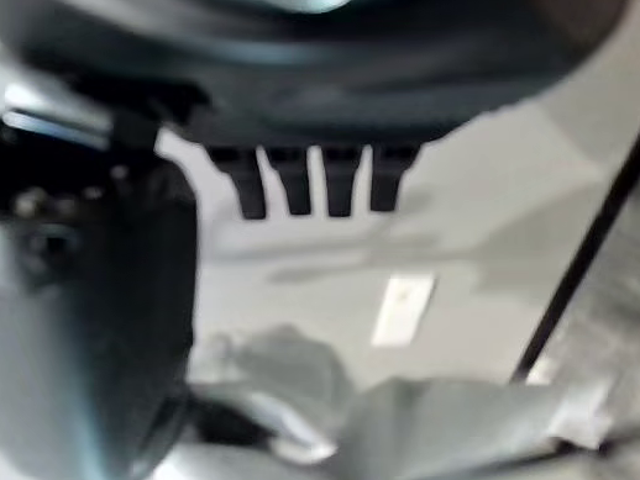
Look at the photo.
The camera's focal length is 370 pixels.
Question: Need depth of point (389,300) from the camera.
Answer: about 617 millimeters

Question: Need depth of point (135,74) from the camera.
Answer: about 50 millimeters

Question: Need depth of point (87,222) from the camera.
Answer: about 55 millimeters

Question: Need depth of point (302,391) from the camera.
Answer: about 221 millimeters

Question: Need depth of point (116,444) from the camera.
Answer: about 77 millimeters

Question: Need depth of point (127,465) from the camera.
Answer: about 82 millimeters

